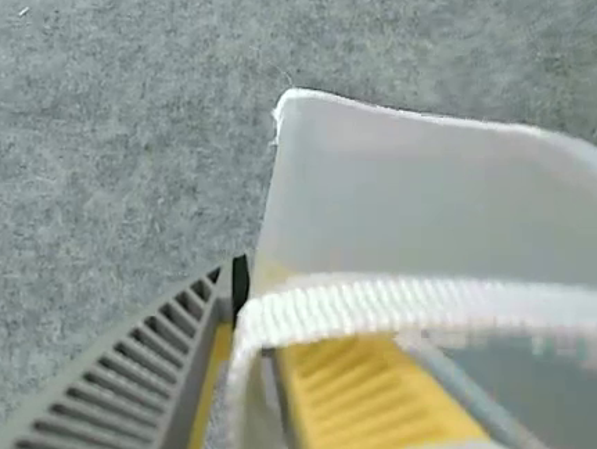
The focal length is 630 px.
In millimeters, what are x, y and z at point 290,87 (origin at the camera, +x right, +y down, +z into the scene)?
(-4, -63, 287)

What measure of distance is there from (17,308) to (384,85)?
0.620 ft

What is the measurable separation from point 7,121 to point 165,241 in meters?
0.090

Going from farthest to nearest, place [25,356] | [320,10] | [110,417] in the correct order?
[320,10]
[25,356]
[110,417]

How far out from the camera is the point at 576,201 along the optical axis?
0.911 feet

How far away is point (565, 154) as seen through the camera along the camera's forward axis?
0.287 meters

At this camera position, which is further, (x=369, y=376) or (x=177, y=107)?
(x=177, y=107)

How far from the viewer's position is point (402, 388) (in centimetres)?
9.1

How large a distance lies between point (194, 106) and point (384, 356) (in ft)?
0.680

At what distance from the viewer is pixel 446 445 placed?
0.258 feet

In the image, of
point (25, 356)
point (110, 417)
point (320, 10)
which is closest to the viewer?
point (110, 417)

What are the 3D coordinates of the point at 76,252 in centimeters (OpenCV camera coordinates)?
(-9.6, 1.2, 27.1)

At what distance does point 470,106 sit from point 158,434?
0.796 ft

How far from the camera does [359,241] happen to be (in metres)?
0.256

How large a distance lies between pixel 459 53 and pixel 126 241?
0.575 feet

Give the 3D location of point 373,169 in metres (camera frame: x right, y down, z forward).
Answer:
(0.032, -0.023, 0.267)

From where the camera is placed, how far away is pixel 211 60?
286 millimetres

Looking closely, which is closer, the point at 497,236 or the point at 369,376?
the point at 369,376

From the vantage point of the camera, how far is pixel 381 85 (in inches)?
11.41

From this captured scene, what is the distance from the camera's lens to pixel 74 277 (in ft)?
0.886

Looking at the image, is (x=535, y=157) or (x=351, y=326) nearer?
(x=351, y=326)

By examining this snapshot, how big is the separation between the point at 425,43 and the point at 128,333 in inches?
9.22

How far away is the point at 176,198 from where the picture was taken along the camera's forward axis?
27.7 cm
